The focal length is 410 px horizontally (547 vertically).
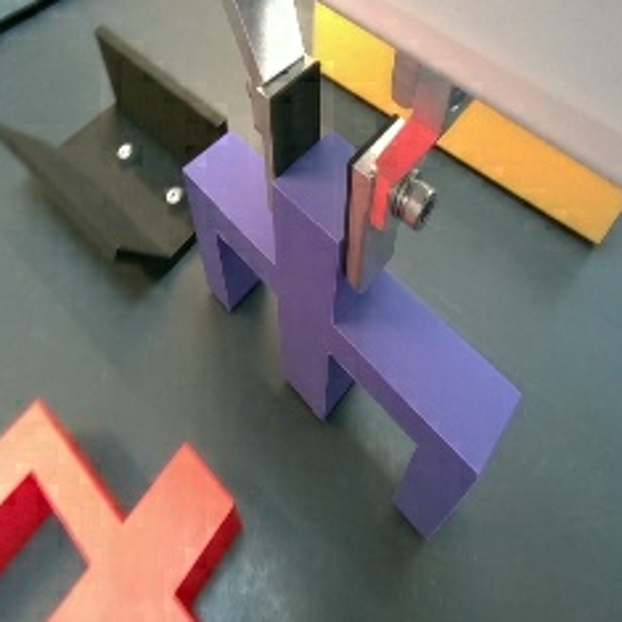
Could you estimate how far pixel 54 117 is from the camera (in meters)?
0.311

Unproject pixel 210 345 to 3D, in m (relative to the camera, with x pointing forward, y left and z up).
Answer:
(0.231, 0.056, -0.015)

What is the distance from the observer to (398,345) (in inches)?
6.36

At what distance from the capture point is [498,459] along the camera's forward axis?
208 mm

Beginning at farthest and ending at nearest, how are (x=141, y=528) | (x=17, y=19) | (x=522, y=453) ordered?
(x=17, y=19), (x=522, y=453), (x=141, y=528)

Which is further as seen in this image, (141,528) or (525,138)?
(525,138)

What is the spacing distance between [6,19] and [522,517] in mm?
486

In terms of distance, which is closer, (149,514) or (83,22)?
(149,514)

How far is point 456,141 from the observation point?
0.291m

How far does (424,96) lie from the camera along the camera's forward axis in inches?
4.10

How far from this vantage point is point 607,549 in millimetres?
191

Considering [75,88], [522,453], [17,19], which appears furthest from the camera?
[17,19]

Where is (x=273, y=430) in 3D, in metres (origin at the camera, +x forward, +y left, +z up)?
(0.211, 0.019, -0.046)

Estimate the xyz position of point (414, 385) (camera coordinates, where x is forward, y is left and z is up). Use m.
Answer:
(0.154, -0.038, -0.021)

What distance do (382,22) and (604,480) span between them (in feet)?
0.692

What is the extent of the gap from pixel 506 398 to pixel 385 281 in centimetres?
5.8

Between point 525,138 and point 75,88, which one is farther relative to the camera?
point 75,88

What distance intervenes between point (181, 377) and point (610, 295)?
25.7cm

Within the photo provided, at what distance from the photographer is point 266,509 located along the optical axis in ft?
0.637

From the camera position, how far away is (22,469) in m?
0.169

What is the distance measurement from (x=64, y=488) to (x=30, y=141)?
184mm

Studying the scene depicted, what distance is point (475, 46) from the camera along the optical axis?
65 mm

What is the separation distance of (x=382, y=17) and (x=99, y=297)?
0.722 ft
